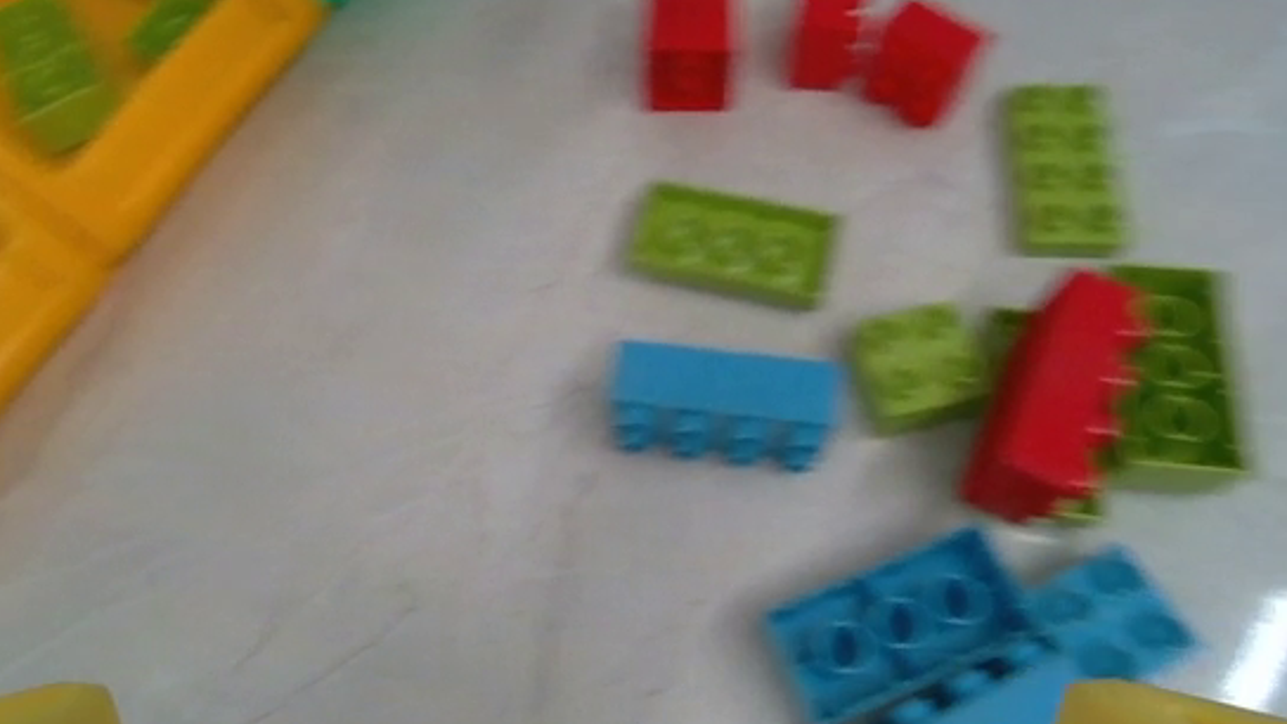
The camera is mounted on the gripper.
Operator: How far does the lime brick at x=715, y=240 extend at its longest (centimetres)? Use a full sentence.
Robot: Lengthwise, the lime brick at x=715, y=240 comes in at around 6.4 centimetres.
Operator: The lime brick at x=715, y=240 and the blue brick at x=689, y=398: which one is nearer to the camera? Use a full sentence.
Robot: Between the lime brick at x=715, y=240 and the blue brick at x=689, y=398, the lens is nearest to the blue brick.
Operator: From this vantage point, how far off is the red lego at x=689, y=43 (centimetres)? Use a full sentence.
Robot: The camera sees the red lego at x=689, y=43 at a depth of 30.8 centimetres.
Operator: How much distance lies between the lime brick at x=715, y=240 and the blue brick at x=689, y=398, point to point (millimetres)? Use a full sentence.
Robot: Taking depth into account, the lime brick at x=715, y=240 and the blue brick at x=689, y=398 are 68 millimetres apart.
